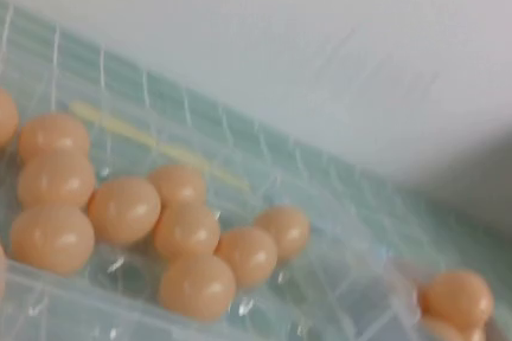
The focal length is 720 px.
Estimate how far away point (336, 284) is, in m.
0.53
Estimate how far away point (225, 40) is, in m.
0.73
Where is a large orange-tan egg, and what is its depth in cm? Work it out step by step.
Location: (51, 235)
Endpoints: (13, 224), (93, 248)
Size in pixels = sqrt((93 - 13)**2 + (248 - 224)**2) = 84 px
Actual size ~ 4.5 cm
Depth = focal length * actual size / size in pixels = 720 * 4.5 / 84 = 38.6 cm
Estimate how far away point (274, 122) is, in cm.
78.9
